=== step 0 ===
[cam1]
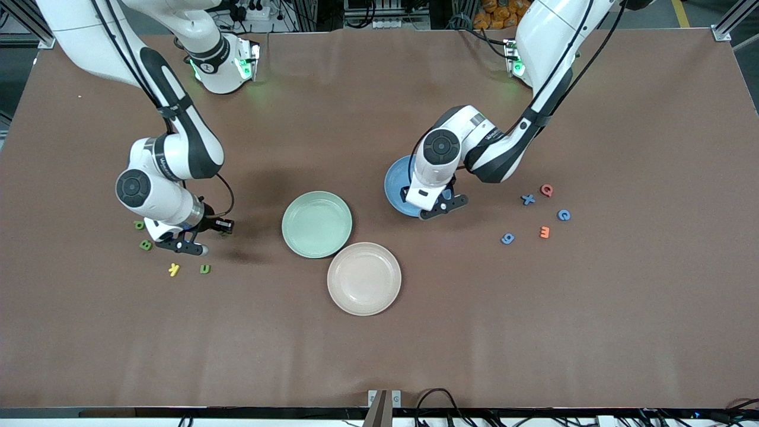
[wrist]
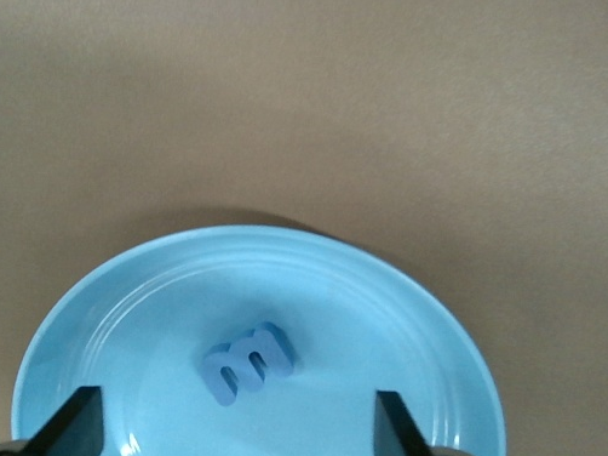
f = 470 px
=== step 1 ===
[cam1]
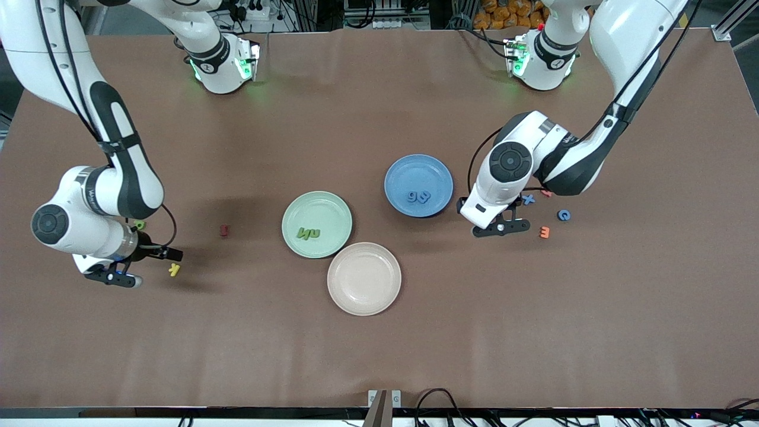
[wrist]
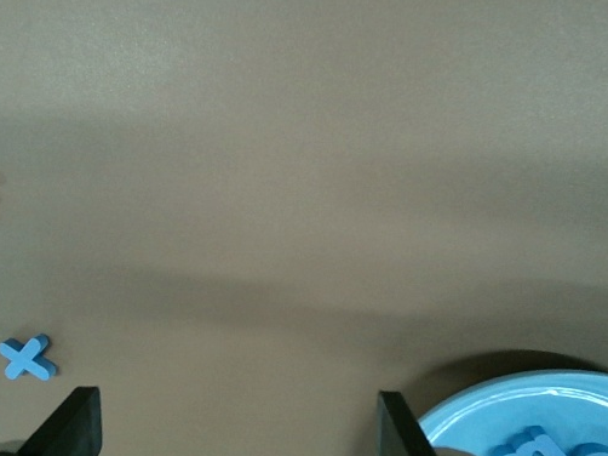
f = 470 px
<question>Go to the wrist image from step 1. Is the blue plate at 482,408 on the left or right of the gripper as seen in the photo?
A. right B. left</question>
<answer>A.</answer>
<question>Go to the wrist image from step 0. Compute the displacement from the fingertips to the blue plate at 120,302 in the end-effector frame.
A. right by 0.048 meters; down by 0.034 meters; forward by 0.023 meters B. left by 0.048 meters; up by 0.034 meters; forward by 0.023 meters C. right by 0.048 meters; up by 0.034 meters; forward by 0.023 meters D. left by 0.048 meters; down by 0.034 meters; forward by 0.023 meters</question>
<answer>B.</answer>
